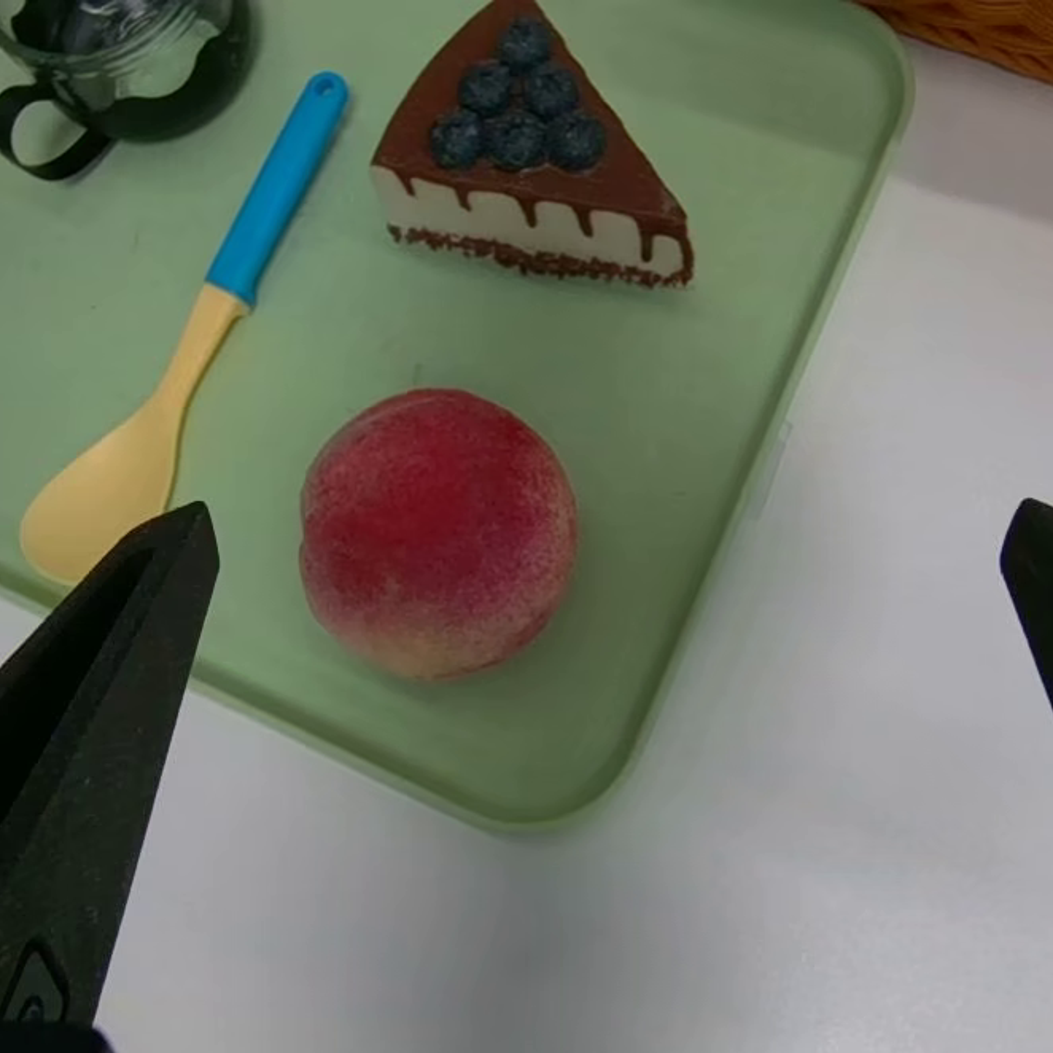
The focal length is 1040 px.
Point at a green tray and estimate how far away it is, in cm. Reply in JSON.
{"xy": [3, 275], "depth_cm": 34.9}
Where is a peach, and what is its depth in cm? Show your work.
Location: (441, 519)
Opposite edges: (439, 390), (439, 678)
Size in the image = 678 - 390 = 288 px
Real size ≈ 7.1 cm
Distance from the camera = focal length * real size / size in the image = 1040 * 7.1 / 288 = 25.6 cm
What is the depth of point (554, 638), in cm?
29.8
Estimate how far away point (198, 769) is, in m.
0.308
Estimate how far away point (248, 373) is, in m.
0.329
